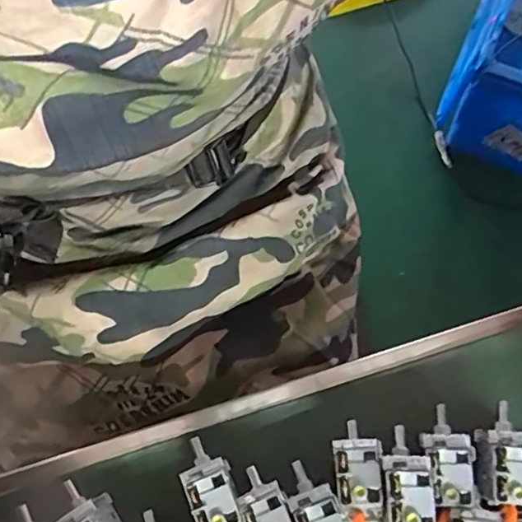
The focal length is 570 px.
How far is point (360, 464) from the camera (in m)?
0.303
